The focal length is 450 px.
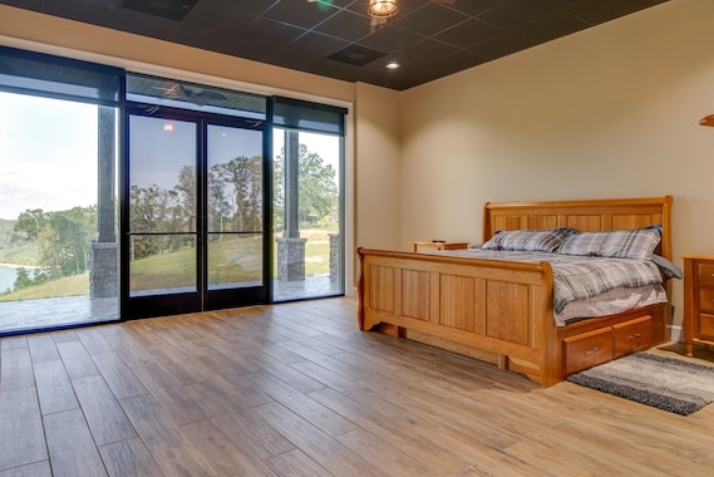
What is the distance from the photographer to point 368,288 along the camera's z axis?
14.6 feet

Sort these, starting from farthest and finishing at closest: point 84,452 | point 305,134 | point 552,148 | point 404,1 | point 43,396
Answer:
point 305,134
point 552,148
point 404,1
point 43,396
point 84,452

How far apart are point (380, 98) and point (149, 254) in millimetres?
3912

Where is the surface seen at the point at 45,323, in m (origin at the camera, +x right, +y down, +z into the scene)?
(-3.11, 0.85, 4.40)

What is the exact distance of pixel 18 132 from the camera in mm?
4199

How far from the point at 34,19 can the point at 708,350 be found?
21.9 feet

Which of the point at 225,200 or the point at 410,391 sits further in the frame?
the point at 225,200

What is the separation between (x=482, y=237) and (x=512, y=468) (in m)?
3.92

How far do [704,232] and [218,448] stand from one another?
13.8 ft

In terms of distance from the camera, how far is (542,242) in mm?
4609

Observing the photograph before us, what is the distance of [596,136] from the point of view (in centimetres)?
466

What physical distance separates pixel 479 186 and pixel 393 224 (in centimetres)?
150

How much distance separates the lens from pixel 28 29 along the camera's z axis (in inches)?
161

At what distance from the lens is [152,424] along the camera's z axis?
7.87 feet

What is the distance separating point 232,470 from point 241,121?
4.42m

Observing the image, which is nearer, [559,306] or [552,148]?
[559,306]

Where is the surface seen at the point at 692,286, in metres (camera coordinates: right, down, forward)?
(2.64, 0.38, 3.67)

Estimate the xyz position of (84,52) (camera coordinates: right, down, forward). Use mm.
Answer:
(-2735, -1871, 4365)

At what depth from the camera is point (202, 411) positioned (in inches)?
102

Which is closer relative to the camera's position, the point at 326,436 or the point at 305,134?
the point at 326,436

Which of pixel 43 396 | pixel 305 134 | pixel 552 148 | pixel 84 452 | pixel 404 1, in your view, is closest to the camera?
pixel 84 452

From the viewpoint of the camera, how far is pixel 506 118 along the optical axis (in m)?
5.48

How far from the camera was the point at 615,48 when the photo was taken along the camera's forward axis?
4470 millimetres
